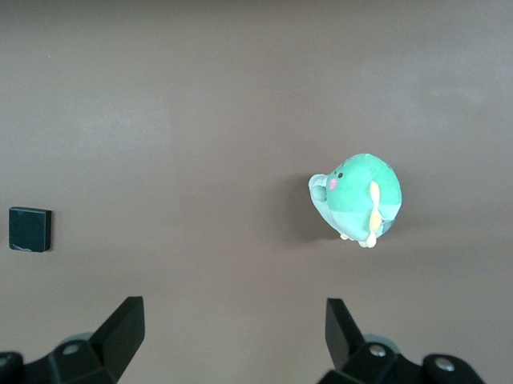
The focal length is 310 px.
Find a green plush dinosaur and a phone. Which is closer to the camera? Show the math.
Green plush dinosaur: at (357, 196), depth ≈ 41.5 cm
Phone: at (30, 229), depth ≈ 60.2 cm
Comparison: 41.5 < 60.2
Answer: green plush dinosaur
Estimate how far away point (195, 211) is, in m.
0.605
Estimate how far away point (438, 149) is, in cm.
57.8
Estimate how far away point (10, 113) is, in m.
0.591
